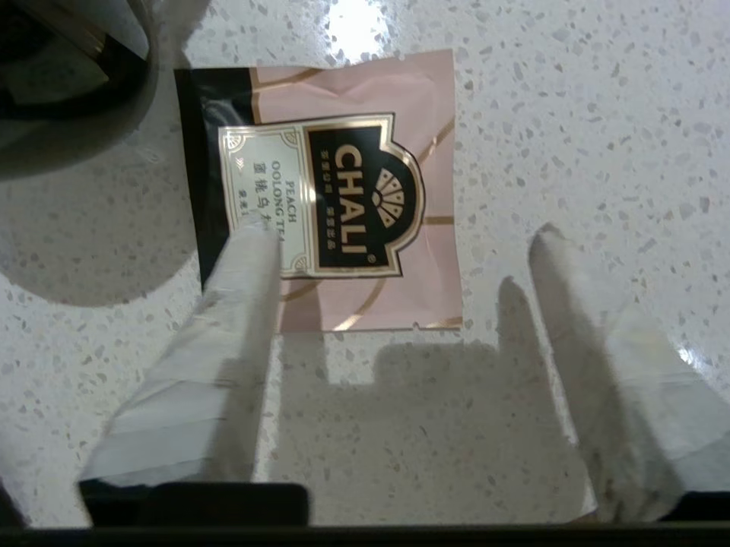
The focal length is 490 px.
Quick one: depth of the pink-and-black tea sachet located at (350, 197)?
(a) 264mm
(b) 96mm
(c) 58mm
(d) 160mm
Answer:
d
Quick one: depth of the spot at pixel (69, 366)?
(a) 300mm
(b) 507mm
(c) 177mm
(d) 858mm
Answer:
c
Quick one: depth of the spot at pixel (20, 512)?
(a) 90mm
(b) 183mm
Answer:
b
Quick one: depth of the spot at pixel (668, 61)?
(a) 277mm
(b) 155mm
(c) 497mm
(d) 889mm
Answer:
b
